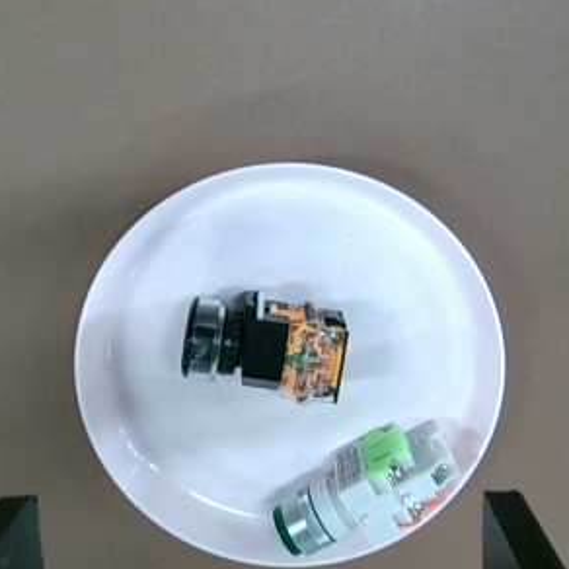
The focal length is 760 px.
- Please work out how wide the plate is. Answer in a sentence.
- The physical width of the plate comes out to 18.6 cm.
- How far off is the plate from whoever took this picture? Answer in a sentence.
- The plate has a depth from the camera of 32.9 cm.
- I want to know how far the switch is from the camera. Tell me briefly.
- The switch lies at roughly 31.8 cm from the camera.
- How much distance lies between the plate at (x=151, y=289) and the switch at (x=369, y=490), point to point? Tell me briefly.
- Straight-line distance, the plate to the switch: 12.7 cm.
